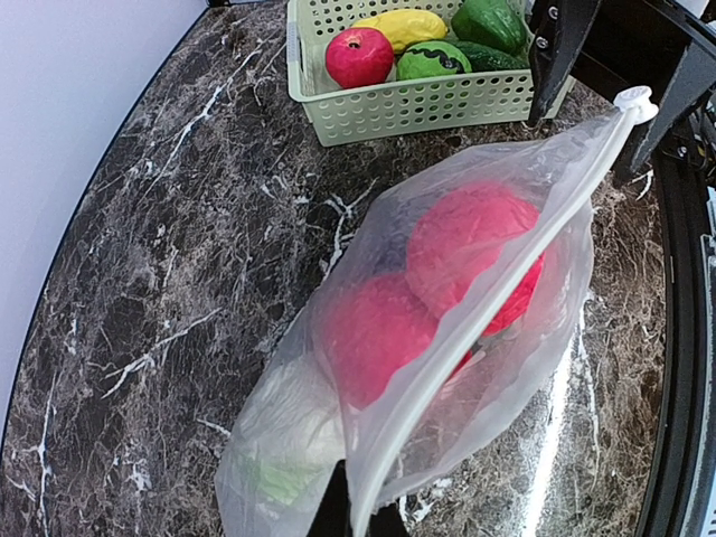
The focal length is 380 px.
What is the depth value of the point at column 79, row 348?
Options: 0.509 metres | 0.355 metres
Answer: 0.355 metres
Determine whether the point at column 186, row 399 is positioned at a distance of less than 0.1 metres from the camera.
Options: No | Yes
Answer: No
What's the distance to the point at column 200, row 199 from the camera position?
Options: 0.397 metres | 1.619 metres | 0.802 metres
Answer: 0.397 metres
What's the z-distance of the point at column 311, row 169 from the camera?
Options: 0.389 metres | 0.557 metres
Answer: 0.389 metres
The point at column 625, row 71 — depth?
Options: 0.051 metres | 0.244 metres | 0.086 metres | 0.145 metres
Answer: 0.145 metres
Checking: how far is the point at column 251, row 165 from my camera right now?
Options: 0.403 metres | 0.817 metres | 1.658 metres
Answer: 0.403 metres
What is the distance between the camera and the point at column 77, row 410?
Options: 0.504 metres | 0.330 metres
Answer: 0.330 metres
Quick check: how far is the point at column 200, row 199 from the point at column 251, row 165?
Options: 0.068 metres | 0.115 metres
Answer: 0.068 metres
